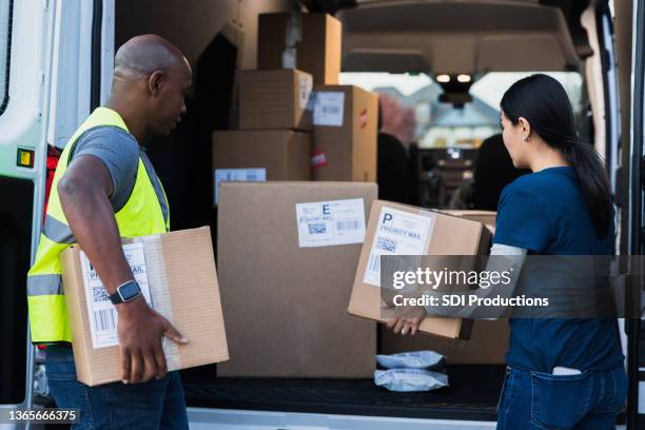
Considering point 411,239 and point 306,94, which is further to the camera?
point 306,94

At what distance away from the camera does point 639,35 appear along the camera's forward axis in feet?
8.00

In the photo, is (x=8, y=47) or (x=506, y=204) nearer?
(x=506, y=204)

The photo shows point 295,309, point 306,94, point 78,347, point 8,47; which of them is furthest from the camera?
point 306,94

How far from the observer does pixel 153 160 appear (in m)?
3.46

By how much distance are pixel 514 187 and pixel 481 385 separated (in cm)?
128

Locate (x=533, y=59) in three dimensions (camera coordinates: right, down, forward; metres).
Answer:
(1.34, -0.99, 5.77)

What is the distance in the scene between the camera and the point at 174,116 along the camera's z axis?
2.14 meters

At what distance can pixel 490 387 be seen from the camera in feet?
10.2

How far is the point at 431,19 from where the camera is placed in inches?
215

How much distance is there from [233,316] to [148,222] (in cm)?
120

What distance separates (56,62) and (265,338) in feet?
3.96

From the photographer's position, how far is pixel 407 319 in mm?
2465

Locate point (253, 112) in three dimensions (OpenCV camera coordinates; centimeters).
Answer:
(-31, -45, 402)

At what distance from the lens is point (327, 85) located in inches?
168

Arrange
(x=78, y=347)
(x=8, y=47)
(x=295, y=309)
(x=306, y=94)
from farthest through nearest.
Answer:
(x=306, y=94), (x=295, y=309), (x=8, y=47), (x=78, y=347)

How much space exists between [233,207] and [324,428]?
91cm

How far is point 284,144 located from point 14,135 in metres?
1.61

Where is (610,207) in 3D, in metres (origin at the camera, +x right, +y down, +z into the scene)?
(0.66, -0.02, 2.07)

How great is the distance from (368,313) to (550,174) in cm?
77

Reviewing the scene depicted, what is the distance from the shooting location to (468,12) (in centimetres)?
533

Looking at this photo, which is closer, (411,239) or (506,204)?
(506,204)

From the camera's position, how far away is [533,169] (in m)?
2.14
